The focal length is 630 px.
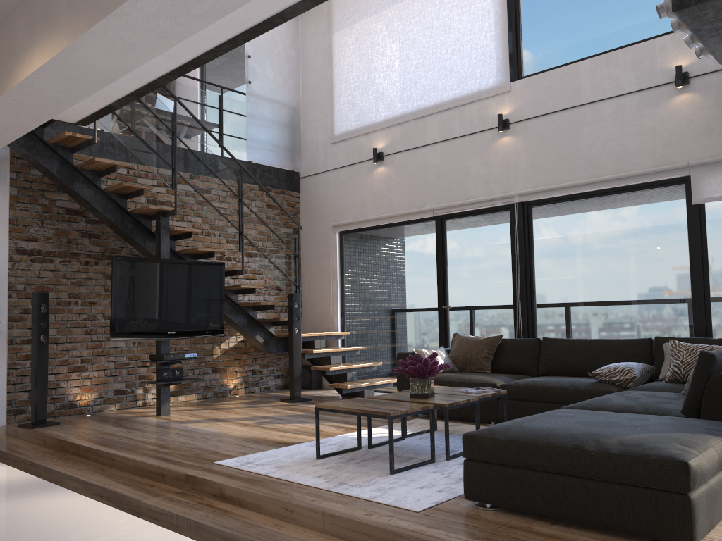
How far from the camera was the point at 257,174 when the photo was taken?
810 cm

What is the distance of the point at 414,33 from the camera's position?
7.33 metres

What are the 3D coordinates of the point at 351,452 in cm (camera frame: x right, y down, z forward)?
(-6, 115, 417)

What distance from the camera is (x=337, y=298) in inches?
318

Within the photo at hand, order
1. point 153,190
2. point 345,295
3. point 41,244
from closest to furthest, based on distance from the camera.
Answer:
point 41,244 → point 153,190 → point 345,295

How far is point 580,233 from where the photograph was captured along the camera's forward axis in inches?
236

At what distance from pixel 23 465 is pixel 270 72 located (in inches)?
222

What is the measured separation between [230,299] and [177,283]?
41.3 inches

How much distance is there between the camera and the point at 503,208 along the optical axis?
6.55 metres

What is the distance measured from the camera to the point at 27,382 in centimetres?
593

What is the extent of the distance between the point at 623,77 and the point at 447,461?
12.9ft

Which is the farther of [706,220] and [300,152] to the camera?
[300,152]

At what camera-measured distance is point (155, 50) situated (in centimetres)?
304

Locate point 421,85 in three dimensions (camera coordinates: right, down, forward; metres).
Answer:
(0.71, -2.25, 7.23)

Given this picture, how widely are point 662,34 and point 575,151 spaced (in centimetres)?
121

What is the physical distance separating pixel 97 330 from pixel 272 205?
9.26 feet

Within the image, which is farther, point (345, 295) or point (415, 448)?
point (345, 295)

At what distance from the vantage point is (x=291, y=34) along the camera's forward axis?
8619 millimetres

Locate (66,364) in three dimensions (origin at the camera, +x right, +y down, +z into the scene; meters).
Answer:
(-2.92, 0.84, 6.21)

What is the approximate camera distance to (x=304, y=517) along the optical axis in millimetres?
3004

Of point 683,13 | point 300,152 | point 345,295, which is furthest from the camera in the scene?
point 300,152

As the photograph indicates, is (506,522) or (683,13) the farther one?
(683,13)

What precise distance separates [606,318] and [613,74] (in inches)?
88.6
